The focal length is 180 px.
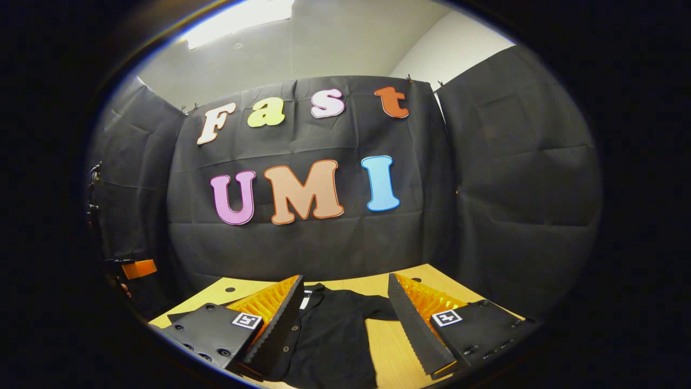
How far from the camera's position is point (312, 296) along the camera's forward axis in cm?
60.6

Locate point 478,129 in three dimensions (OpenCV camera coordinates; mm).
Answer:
(790, -531, 684)

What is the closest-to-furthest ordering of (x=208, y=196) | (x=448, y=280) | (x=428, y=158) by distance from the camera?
(x=448, y=280) < (x=208, y=196) < (x=428, y=158)

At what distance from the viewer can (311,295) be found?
61.5 cm

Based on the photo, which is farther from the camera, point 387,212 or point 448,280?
point 387,212

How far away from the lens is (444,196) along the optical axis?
2.858ft

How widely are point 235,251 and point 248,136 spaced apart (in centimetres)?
69.8

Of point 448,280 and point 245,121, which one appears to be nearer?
point 448,280

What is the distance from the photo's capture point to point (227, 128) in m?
0.776

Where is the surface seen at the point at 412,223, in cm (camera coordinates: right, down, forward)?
(36.0, 7.1, 84.1)

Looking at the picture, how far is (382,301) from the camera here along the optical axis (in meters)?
0.539

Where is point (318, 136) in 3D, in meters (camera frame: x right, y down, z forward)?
(-0.109, -0.430, 0.826)

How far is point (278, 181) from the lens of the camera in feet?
2.640

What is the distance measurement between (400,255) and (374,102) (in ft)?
3.216

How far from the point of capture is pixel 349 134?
32.77 inches

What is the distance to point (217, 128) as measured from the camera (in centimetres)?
78.2

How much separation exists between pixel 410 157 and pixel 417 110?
1.286ft

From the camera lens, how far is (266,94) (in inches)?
31.67

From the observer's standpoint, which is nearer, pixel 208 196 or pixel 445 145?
pixel 208 196

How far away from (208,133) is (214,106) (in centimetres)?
26.4

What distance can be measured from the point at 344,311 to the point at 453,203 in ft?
2.851

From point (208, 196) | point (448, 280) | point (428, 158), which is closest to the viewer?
point (448, 280)

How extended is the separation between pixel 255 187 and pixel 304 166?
0.887 ft
